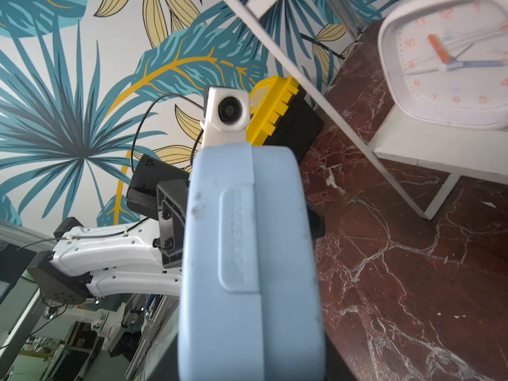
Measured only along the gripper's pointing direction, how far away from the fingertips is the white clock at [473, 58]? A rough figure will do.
About 10 centimetres.
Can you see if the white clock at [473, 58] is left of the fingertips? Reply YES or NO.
NO.
